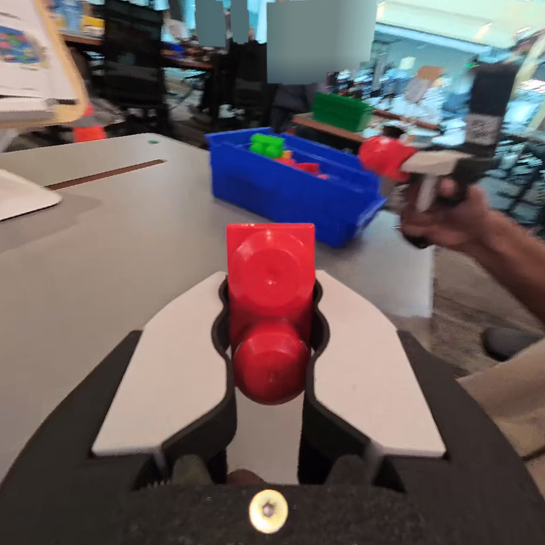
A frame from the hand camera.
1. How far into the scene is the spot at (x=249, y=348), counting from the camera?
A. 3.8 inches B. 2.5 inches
A
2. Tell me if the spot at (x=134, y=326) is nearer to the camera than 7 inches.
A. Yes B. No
B
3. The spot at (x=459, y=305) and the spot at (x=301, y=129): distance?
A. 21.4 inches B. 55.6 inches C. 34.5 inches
B
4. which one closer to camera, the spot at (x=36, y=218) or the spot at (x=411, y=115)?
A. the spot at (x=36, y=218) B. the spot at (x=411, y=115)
A
